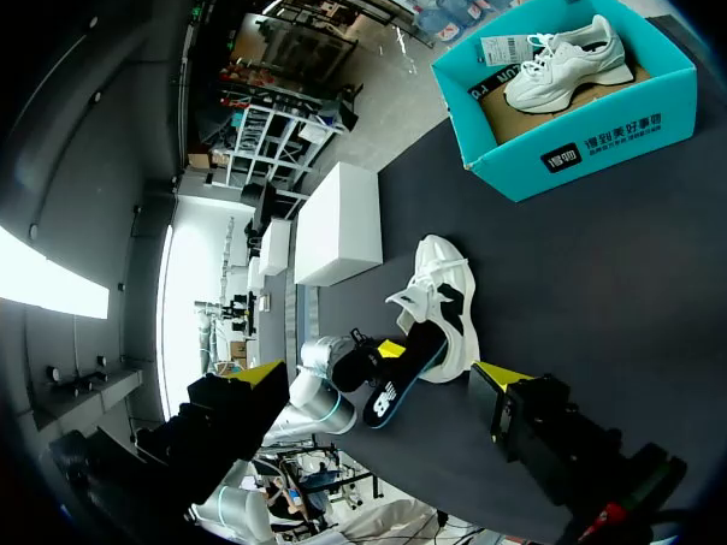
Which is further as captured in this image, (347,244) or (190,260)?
(190,260)

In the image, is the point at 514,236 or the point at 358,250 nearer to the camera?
the point at 514,236

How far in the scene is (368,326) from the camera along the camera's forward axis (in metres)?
0.73

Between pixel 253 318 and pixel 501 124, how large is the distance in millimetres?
3854

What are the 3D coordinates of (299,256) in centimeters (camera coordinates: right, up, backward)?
(-24.2, 5.8, -92.7)

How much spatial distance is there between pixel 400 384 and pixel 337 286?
0.63 metres

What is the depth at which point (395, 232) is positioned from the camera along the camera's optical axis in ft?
2.21

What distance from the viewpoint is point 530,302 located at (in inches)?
13.55

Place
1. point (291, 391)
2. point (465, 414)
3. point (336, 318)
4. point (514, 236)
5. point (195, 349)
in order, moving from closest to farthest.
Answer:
point (514, 236) < point (465, 414) < point (291, 391) < point (336, 318) < point (195, 349)

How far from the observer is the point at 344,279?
2.889 feet

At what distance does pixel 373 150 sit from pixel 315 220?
1.91 m

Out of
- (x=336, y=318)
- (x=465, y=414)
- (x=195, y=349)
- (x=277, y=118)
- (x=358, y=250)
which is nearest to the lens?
(x=465, y=414)

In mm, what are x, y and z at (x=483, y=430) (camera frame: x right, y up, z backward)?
(221, -299, -370)

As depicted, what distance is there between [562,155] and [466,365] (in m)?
0.38

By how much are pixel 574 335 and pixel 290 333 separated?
1422 millimetres

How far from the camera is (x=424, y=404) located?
51.1cm

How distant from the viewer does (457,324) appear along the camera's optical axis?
41.4 centimetres

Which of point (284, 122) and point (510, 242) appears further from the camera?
point (284, 122)

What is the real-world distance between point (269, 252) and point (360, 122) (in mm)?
2115

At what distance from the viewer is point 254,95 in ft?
7.90

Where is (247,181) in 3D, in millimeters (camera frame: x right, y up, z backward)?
(-2176, 1687, -4137)

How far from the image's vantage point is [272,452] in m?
1.70

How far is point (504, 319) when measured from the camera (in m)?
0.38
